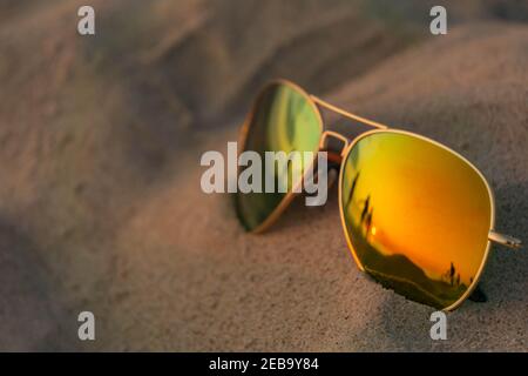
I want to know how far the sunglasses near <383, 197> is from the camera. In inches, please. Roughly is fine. approx. 15 inches
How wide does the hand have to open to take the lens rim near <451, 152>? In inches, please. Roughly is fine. approx. 2 inches
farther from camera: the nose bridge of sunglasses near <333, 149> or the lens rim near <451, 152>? the nose bridge of sunglasses
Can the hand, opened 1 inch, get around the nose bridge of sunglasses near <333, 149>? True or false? true
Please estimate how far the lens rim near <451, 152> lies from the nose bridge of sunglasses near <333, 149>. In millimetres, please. approx. 81 millimetres
